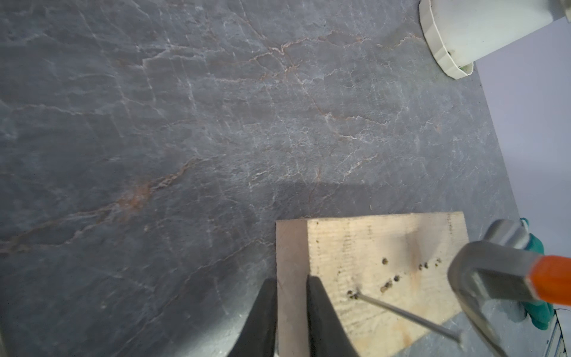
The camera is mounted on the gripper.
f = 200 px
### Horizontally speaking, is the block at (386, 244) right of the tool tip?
Yes

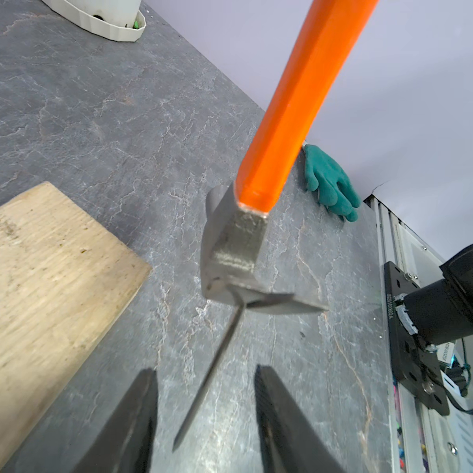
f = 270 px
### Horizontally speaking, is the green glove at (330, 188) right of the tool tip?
Yes

